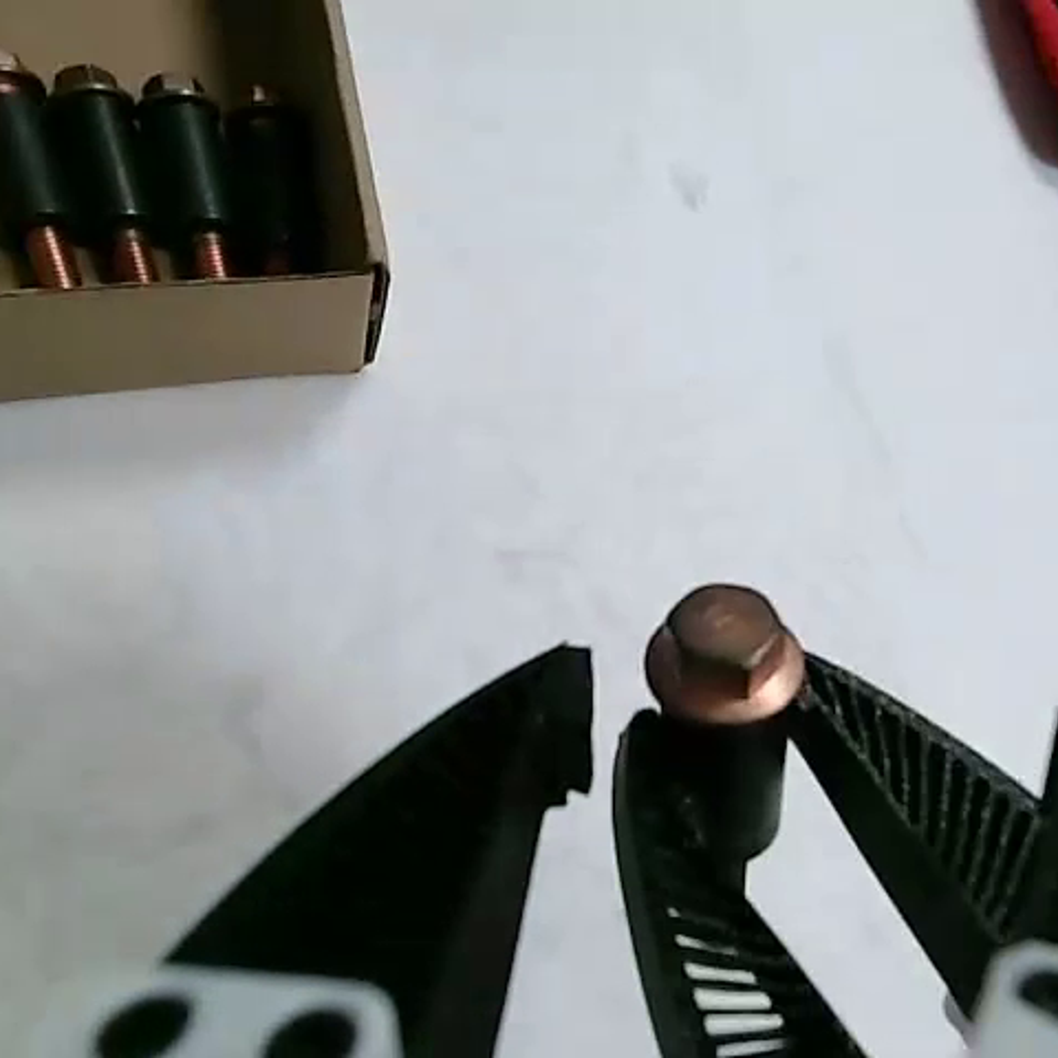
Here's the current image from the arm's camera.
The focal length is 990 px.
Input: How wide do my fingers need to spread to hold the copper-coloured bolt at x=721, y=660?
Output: 1.9 centimeters
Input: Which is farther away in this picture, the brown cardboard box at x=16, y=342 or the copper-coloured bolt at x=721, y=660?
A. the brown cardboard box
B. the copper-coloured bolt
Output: A
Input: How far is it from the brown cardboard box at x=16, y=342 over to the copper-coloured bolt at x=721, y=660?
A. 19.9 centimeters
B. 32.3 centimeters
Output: A
